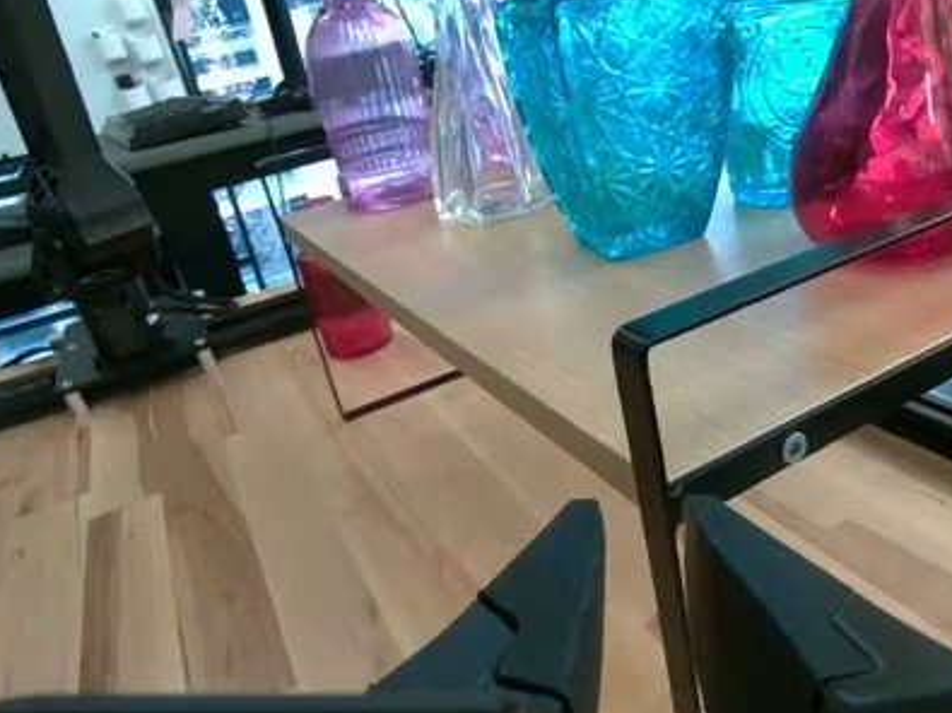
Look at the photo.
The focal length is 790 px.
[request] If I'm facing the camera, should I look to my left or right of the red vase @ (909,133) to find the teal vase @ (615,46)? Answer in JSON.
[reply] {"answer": "right"}
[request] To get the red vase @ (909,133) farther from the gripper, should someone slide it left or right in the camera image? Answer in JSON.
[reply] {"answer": "right"}
